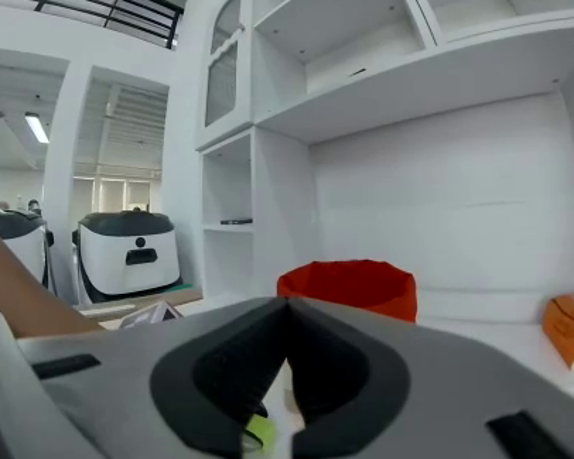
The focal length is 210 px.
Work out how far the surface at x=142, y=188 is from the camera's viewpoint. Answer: Its depth is about 4961 mm.
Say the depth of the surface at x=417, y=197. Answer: The depth is 443 mm.
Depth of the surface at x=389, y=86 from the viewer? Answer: 288 mm.
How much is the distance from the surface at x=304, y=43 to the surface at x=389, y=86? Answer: I get 383 mm.
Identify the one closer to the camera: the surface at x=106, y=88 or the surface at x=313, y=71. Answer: Should be the surface at x=313, y=71.
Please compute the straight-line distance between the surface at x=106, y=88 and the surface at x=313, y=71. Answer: Roughly 2415 mm in a straight line.
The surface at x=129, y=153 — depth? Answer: 3513 mm or so.
